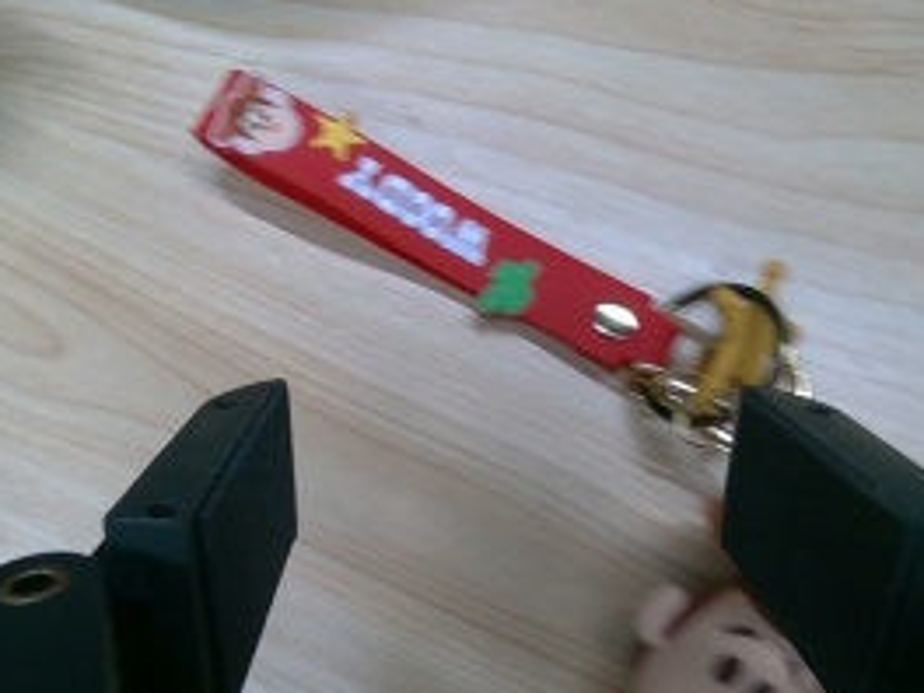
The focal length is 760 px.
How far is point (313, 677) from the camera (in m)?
0.147
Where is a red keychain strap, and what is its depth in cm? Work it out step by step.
Pixel: (302, 148)
Opposite edges: (216, 98), (666, 361)
Size in pixels = √((666 − 216)² + (361 − 98)²) = 521 px
Real size ≈ 10.6 cm
Distance from the camera = focal length × real size / size in pixels = 760 × 10.6 / 521 = 15.5 cm
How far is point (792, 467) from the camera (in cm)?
8.8
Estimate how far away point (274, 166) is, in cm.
15.3
